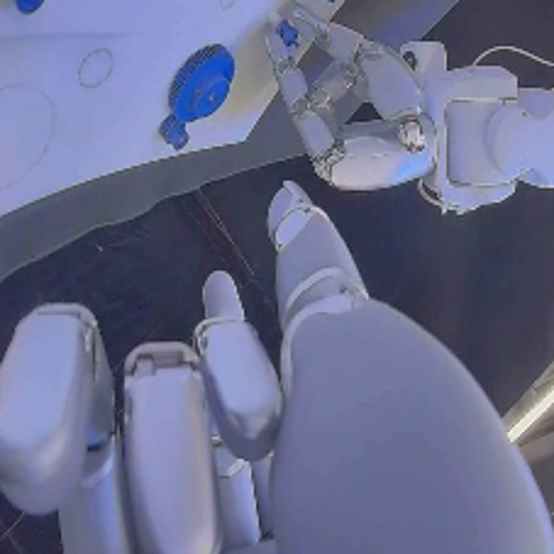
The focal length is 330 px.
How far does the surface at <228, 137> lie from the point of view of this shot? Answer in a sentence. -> Measured from the camera, the surface at <228, 137> is 39.3 centimetres away.
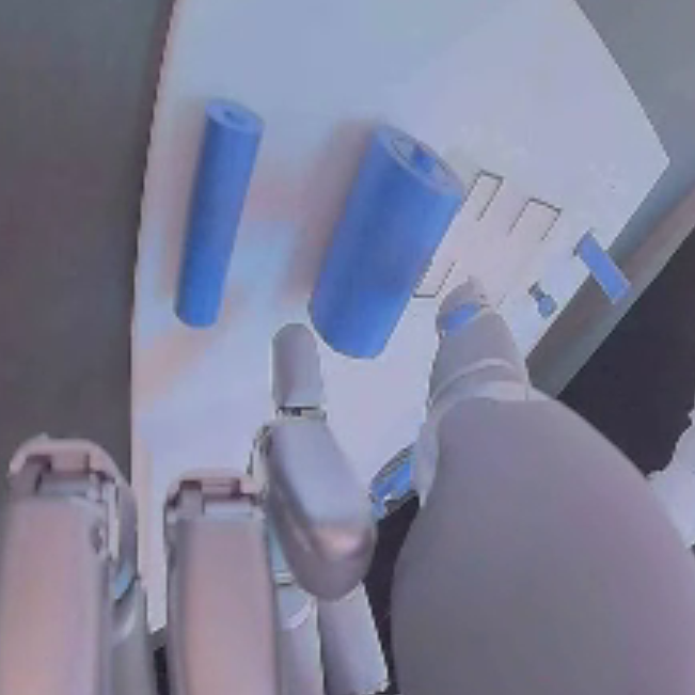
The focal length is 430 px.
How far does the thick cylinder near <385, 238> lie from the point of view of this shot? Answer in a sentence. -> Measured from the camera, the thick cylinder near <385, 238> is 13.0 centimetres away.
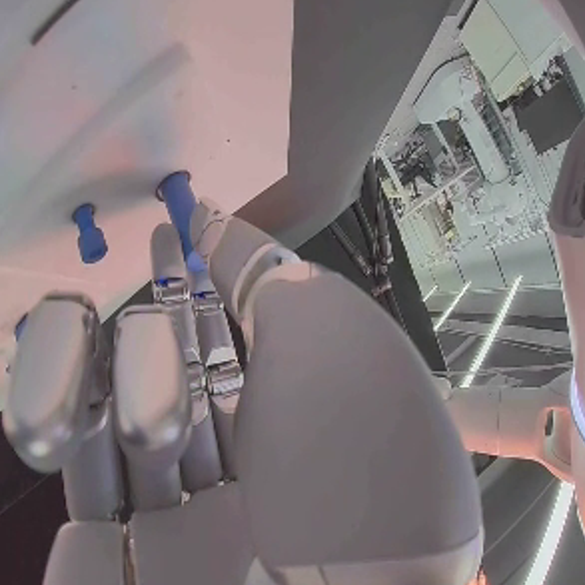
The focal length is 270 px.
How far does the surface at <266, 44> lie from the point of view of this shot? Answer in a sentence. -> Measured from the camera, the surface at <266, 44> is 10.3 centimetres away.
